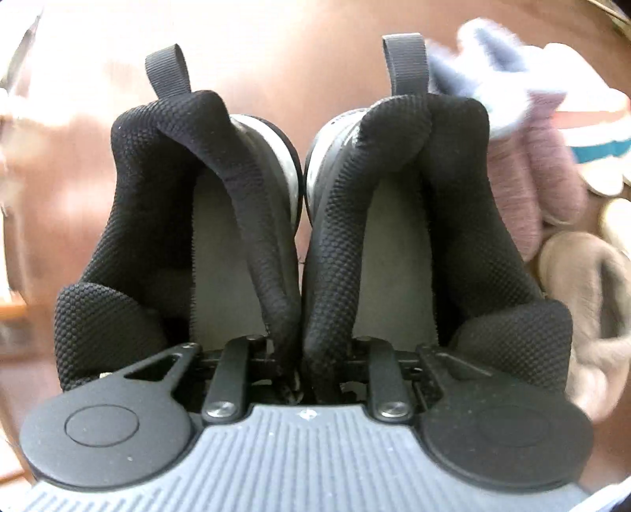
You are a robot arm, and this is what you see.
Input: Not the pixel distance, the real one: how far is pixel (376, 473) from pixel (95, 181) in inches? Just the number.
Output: 34.7
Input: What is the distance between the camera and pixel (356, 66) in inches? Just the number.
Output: 18.1
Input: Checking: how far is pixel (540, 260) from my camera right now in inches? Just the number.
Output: 13.6
